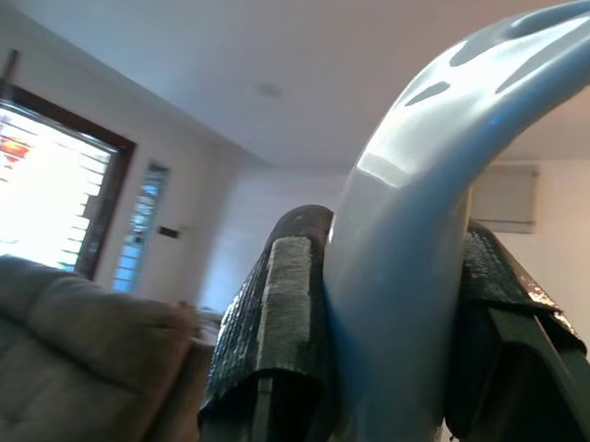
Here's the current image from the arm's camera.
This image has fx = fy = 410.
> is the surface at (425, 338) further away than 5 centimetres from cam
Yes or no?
Yes.
